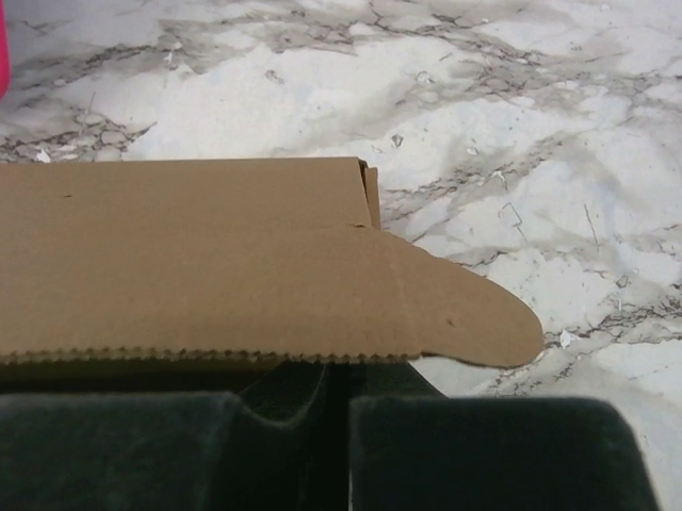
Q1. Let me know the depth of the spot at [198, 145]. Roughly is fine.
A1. 25 centimetres

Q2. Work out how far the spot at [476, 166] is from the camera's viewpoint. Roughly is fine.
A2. 24 centimetres

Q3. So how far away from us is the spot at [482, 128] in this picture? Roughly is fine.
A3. 25 centimetres

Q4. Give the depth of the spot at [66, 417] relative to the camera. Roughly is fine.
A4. 3 centimetres

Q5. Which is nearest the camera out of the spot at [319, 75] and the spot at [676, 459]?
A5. The spot at [676, 459]

